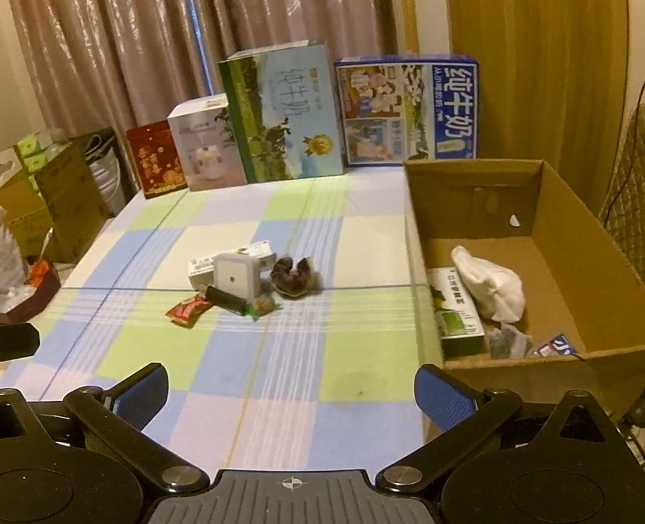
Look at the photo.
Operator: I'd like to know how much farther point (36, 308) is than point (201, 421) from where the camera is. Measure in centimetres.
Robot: About 59.3 centimetres
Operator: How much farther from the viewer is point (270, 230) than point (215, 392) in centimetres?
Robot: About 24.7 centimetres
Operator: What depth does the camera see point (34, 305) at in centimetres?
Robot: About 94.6 centimetres
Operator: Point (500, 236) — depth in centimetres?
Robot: About 53.7 centimetres
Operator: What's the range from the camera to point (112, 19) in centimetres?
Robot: About 126.9 centimetres
